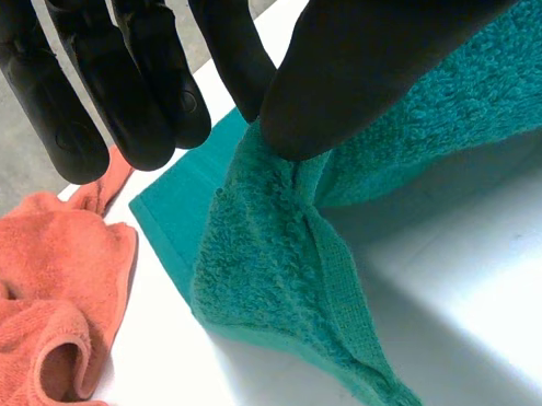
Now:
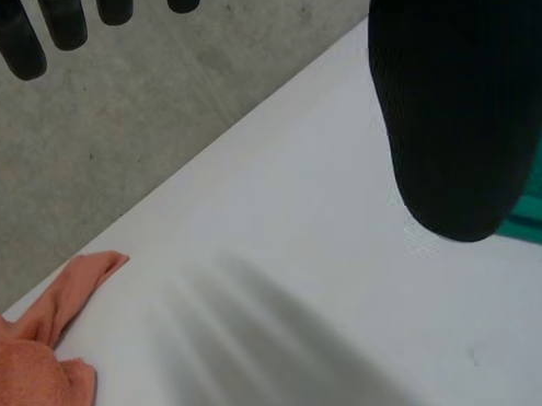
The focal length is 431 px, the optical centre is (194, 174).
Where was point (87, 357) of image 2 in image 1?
[128, 221]
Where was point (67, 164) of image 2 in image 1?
hidden
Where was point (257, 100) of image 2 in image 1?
out of view
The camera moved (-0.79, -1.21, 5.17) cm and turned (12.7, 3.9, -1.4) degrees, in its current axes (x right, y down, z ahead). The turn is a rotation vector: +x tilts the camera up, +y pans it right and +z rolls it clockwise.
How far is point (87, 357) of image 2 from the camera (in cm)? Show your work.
Match in image 1: (128, 221)
Lens distortion: small
Corrected for the turn = (128, 221) rotated by (-12.7, -3.9, 1.4) degrees = (91, 321)
Disparity in y = 321 - 357 = -36 px
Pixels from centre = 321 - 174 = 147 px
Depth = (focal length * move down - pixels from centre * move ahead) / disparity = (431 * (-1.21) - 147 * 5.17) / (-36) = (-521.51 - 759.99) / (-36) = -1281.5 / (-36) = 35.6 cm
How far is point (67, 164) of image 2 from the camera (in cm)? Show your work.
Match in image 1: hidden, so can't triangulate
Depth: about 61.8 cm
